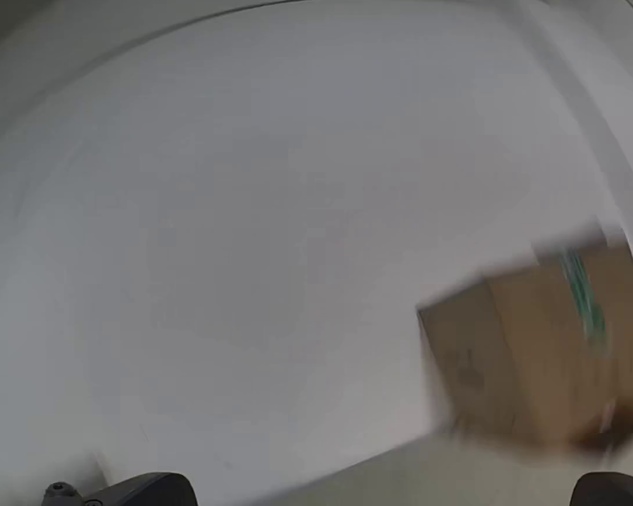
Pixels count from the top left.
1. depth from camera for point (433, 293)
1.28 meters.
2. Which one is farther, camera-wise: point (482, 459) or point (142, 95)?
Point (142, 95).
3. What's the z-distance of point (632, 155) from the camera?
1.36 meters.
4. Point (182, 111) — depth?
1.63 meters.
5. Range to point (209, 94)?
1.66 meters.
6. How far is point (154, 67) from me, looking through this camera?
1.78 meters.
